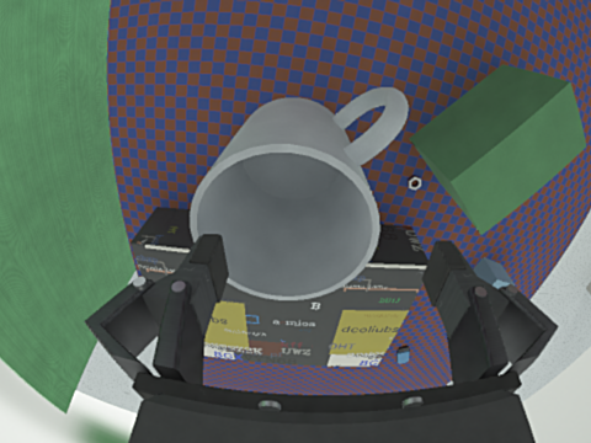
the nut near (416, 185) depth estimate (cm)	20.4
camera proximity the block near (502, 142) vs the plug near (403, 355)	block
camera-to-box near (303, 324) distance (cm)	22.6
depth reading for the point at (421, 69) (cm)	15.9
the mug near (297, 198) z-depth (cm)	21.4
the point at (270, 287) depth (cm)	14.0
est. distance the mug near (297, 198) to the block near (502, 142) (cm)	14.5
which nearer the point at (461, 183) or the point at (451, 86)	point at (461, 183)
